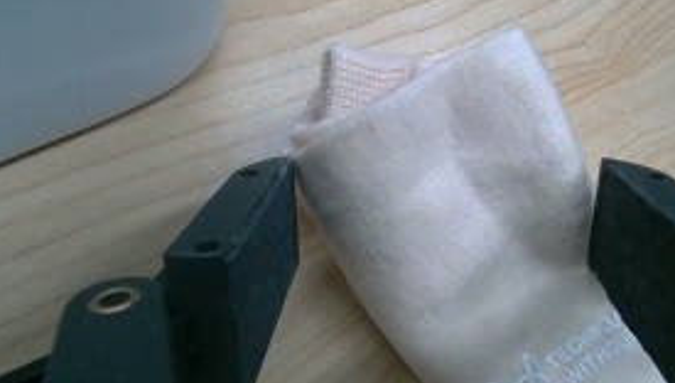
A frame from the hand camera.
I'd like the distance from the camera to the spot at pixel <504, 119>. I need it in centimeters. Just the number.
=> 8.6
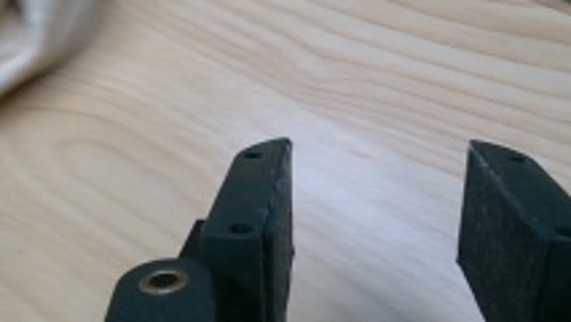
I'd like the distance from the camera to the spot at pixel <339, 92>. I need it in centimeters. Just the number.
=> 16.1
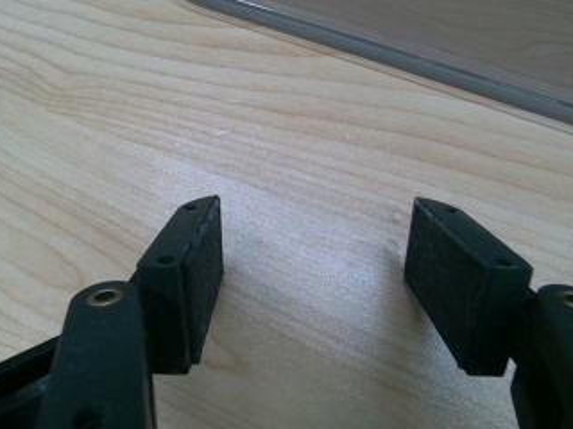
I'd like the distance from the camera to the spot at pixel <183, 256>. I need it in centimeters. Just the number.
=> 6.9
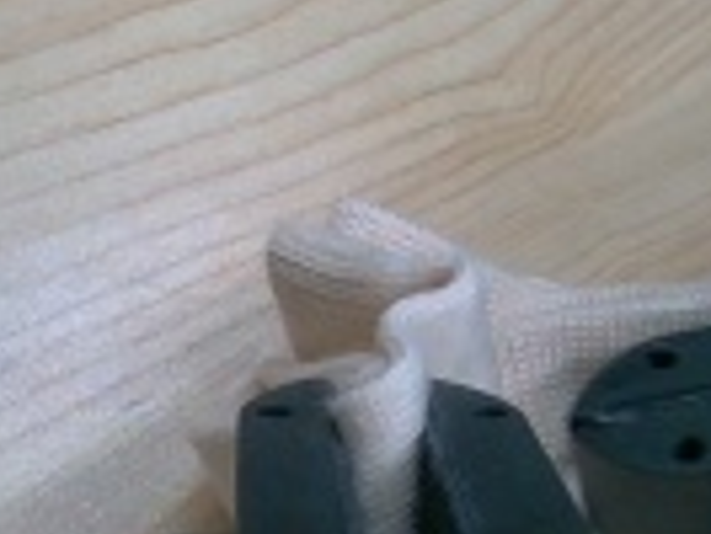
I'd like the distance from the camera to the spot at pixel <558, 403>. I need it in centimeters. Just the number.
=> 12.6
